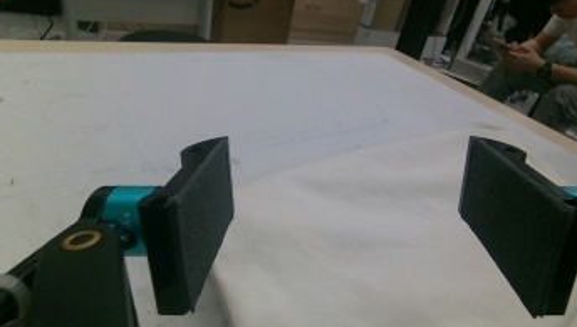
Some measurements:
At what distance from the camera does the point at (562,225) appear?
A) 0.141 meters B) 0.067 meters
B

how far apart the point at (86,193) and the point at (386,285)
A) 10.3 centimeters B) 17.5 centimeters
B

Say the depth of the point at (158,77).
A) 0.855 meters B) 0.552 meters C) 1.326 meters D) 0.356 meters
D

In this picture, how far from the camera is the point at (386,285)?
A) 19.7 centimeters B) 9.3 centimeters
A

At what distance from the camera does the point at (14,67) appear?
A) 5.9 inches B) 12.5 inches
B

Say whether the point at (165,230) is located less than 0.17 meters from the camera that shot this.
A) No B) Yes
B

